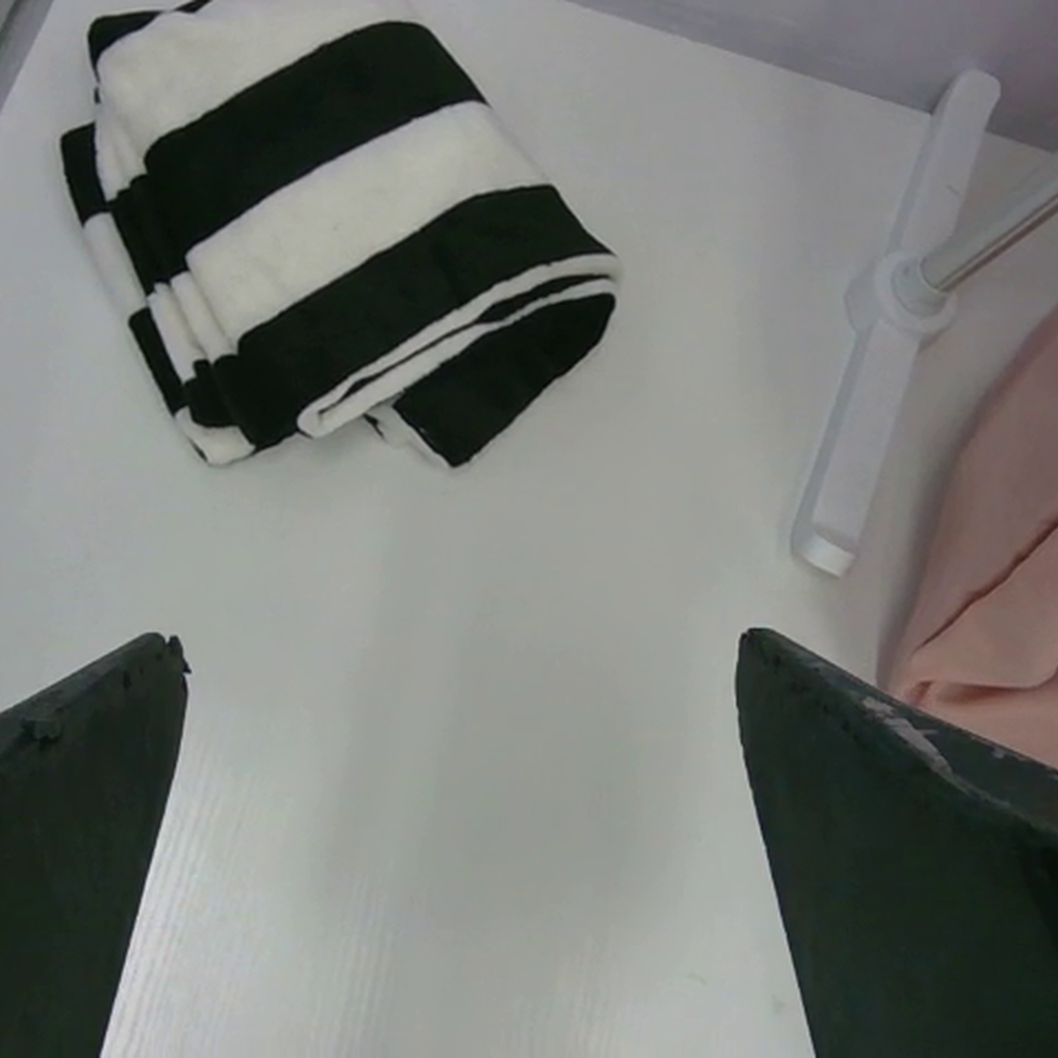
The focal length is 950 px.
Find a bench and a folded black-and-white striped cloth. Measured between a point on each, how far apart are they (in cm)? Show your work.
Bench: pixel (468, 574), depth ≈ 47.9 cm
Folded black-and-white striped cloth: pixel (338, 221), depth ≈ 46.8 cm
Gap in the image plane ≈ 18.6 cm
Depth gap = 47.9 - 46.8 = 1.1 cm
Distance = sqrt(gap in the image plane^2 + depth gap^2) = sqrt(18.6^2 + 1.1^2) = 18.6 cm
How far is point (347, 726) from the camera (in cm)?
44.8
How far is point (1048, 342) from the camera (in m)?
0.511
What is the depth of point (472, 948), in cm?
42.8
